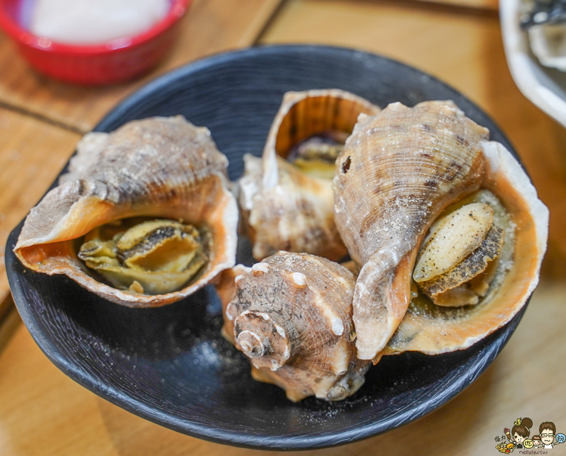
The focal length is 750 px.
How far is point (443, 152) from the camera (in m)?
0.257
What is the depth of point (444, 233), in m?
0.260
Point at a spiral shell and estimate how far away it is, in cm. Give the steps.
Pixel: (409, 201)
Edge pixels: (358, 354), (447, 101)
Span in pixels = √((447 − 358)² + (354 − 101)²) = 268 px
Physical span ≈ 9.2 cm
Depth = focal length × physical span / span in pixels = 750 × 9.2 / 268 = 25.7 cm
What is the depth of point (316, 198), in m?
0.295
